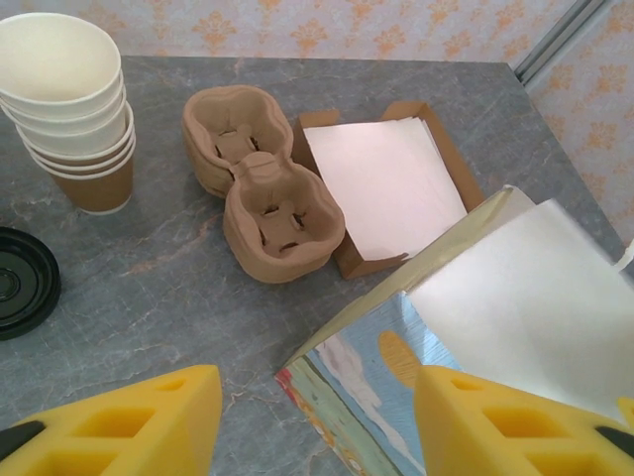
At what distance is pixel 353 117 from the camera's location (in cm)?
59.0

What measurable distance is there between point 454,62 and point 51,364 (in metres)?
0.771

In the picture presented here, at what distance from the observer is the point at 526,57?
2.551 ft

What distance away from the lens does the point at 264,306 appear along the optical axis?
0.425 metres

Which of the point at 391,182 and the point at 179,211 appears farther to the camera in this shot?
the point at 391,182

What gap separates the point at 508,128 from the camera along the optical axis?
2.247 ft

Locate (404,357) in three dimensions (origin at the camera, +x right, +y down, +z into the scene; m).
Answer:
(0.043, 0.054, 0.179)

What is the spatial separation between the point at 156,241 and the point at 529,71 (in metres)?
0.785

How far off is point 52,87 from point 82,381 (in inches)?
9.98

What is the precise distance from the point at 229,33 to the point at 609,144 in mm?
673

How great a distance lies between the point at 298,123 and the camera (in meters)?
0.480

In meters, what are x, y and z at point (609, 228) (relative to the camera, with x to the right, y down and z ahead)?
(0.496, -0.017, 0.643)

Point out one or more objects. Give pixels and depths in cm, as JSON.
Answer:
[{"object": "loose black lid", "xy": [20, 283], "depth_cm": 33.5}]

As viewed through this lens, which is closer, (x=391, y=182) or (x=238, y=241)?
(x=238, y=241)

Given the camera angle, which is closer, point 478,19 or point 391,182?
point 391,182

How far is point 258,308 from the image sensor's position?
422 millimetres

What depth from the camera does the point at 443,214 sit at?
51.0 cm

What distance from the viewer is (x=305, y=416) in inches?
15.25
